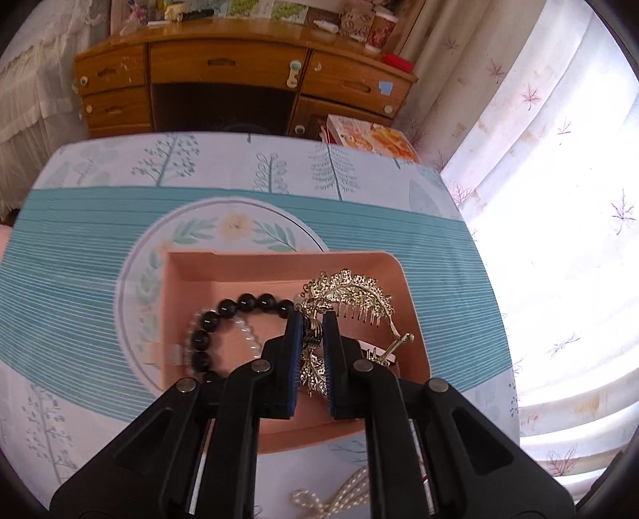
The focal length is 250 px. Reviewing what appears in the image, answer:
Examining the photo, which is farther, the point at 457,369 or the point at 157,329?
the point at 457,369

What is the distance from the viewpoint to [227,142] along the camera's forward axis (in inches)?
11.15

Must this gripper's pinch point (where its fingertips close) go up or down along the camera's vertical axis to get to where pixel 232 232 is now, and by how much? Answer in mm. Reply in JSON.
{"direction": "up", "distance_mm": 52}

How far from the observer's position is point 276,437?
0.418 ft

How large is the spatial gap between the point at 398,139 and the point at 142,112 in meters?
0.850

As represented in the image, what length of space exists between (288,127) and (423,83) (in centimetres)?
49.6

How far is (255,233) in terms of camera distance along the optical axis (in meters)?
0.226

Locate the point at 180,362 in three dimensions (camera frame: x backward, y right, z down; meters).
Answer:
(-0.133, -0.088, 0.074)

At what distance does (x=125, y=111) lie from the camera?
566 millimetres

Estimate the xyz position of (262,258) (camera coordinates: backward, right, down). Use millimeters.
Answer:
(-171, -36, 6)

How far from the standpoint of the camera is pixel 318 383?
12.5 cm

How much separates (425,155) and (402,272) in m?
0.644

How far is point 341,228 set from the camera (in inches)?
10.10

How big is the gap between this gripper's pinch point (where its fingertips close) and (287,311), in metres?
0.055

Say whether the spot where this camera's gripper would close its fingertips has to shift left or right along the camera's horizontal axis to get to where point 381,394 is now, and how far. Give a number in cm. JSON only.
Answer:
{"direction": "right", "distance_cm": 1.9}

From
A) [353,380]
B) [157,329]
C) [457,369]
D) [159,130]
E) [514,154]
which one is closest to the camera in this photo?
[353,380]

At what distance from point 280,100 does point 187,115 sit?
32.7cm

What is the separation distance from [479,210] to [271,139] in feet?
1.453

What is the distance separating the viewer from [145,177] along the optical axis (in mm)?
224

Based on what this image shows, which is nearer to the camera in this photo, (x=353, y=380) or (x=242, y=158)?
(x=353, y=380)

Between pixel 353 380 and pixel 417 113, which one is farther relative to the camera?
pixel 417 113

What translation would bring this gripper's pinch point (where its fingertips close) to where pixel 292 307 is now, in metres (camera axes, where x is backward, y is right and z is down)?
(-0.052, -0.016, 0.008)

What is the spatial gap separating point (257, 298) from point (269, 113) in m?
0.720

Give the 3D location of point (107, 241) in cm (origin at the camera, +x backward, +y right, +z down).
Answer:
(-17.7, -20.0, -0.9)

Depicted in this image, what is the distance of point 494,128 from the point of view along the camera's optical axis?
0.393 metres

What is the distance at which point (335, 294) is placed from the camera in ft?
0.429

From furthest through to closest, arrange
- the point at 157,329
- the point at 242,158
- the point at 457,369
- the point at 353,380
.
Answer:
the point at 242,158 → the point at 457,369 → the point at 157,329 → the point at 353,380
